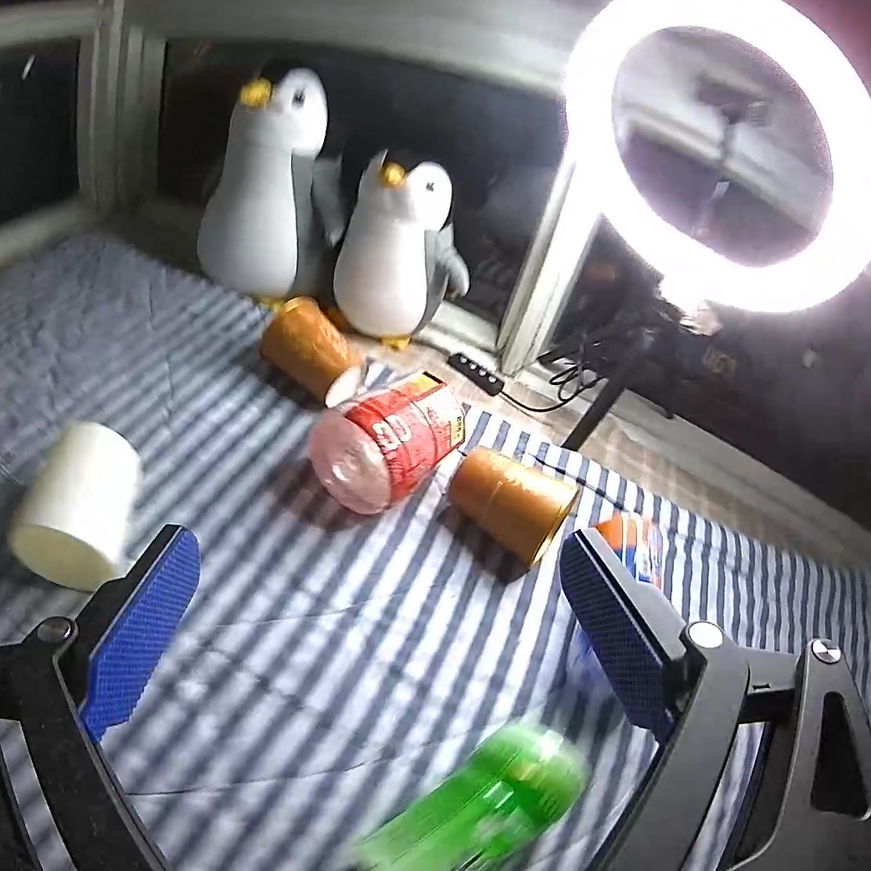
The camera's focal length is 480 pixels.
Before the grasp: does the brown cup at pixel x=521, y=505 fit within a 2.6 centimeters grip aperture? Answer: no
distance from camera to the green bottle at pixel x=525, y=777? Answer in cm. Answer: approx. 17.4 centimeters
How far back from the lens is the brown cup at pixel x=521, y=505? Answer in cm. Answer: approx. 33.4 centimeters
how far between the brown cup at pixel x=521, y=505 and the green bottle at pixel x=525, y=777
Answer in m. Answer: approx. 0.195 meters
